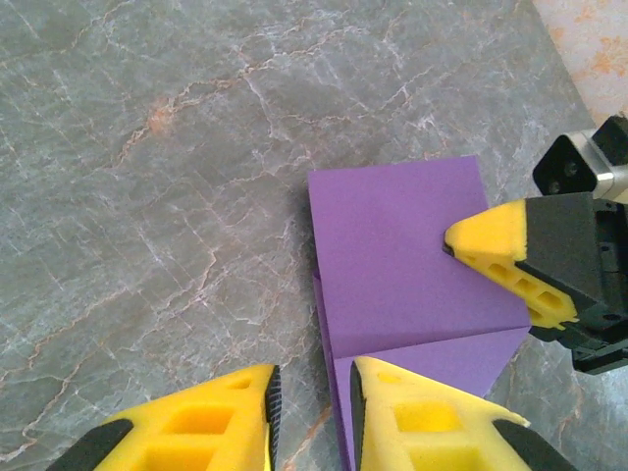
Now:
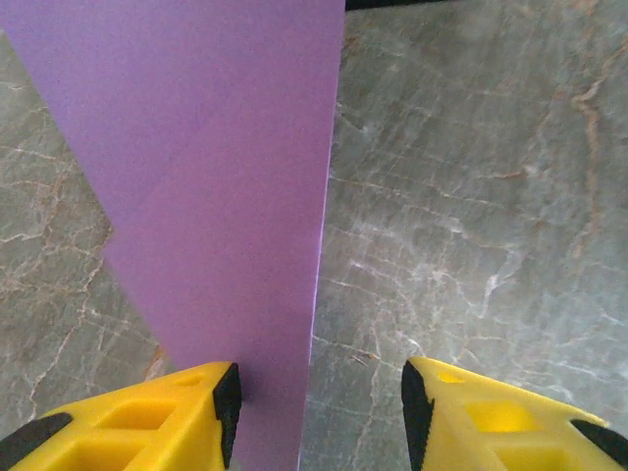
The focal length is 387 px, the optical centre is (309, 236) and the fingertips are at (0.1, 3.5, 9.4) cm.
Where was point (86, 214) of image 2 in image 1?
[288, 322]
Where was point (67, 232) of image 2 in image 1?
[275, 329]
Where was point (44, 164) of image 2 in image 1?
[272, 276]
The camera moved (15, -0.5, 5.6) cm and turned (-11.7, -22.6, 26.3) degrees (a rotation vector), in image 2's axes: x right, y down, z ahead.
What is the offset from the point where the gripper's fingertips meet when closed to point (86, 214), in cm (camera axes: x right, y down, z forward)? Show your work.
Same point in image 1: (288, 322)
Lens distortion: small
With the camera's turn undone = (288, 322) rotated by (11.7, 22.6, -26.3) degrees = (465, 211)
Shift in x = 465 - 86 = 379 px
Pixels from centre = 465 - 309 = 156 px
Depth = (focal length * move right - pixels from centre * move ahead) / shift = (387 * 15 - 156 * 5.6) / 379 = (5805 - 873.6) / 379 = 4931.4 / 379 = 13.0 cm
Right of the camera = (x - centre x) * depth / focal length = (86 - 309) * 13.0 / 387 = -7.5 cm
Down from the camera = (y - centre y) * depth / focal length = (214 - 236) * 13.0 / 387 = -0.7 cm
From the fingertips = (right, down, depth) - fingertips = (-7.5, -0.7, 13.0) - (0.1, 3.5, 9.4) = (-7.6, -4.2, 3.6) cm
Between the fingers? no
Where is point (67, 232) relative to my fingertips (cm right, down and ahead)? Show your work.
Same point in image 1: (275, 329)
Lens distortion: small
With the camera's turn undone = (275, 329) rotated by (11.7, 22.6, -26.3) degrees = (454, 223)
Shift in x = 454 - 67 = 387 px
Pixels from centre = 454 - 309 = 145 px
Depth = (focal length * move right - pixels from centre * move ahead) / shift = (387 * 15 - 145 * 5.6) / 387 = (5805 - 812) / 387 = 4993 / 387 = 12.9 cm
Right of the camera = (x - centre x) * depth / focal length = (67 - 309) * 12.9 / 387 = -8.1 cm
Down from the camera = (y - centre y) * depth / focal length = (232 - 236) * 12.9 / 387 = -0.1 cm
From the fingertips = (right, down, depth) - fingertips = (-8.1, -0.1, 12.9) - (0.1, 3.5, 9.4) = (-8.2, -3.6, 3.5) cm
Between the fingers? no
